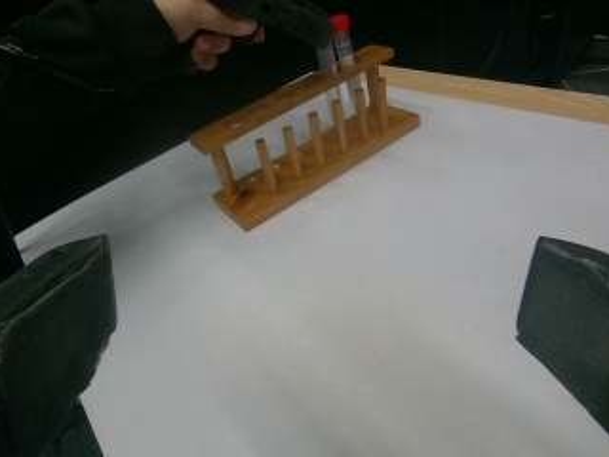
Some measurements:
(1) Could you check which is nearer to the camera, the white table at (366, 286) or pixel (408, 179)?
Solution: the white table at (366, 286)
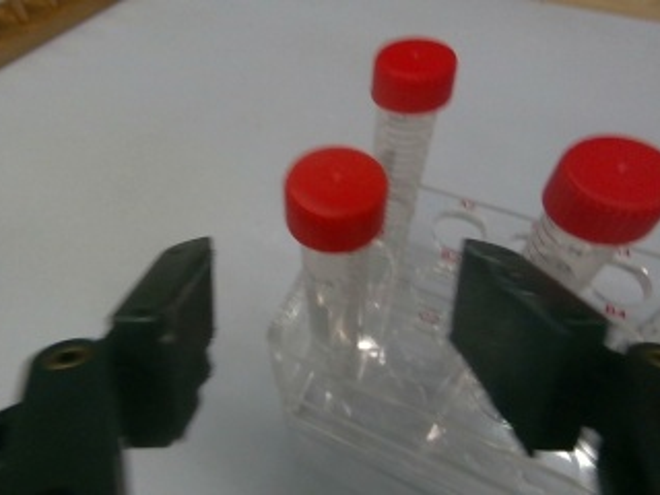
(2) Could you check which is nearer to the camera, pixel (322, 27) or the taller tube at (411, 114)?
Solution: the taller tube at (411, 114)
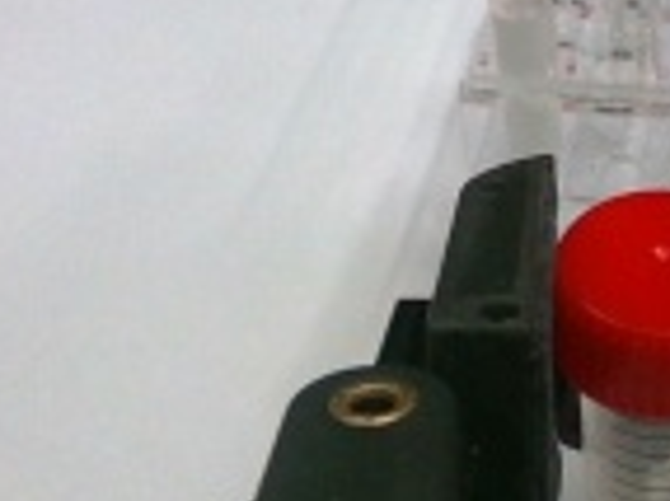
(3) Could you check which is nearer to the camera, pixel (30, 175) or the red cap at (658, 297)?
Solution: the red cap at (658, 297)
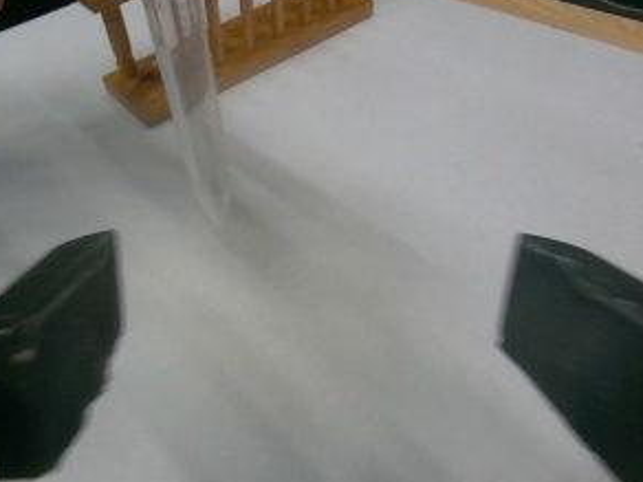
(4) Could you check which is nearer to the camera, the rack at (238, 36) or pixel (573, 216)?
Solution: pixel (573, 216)
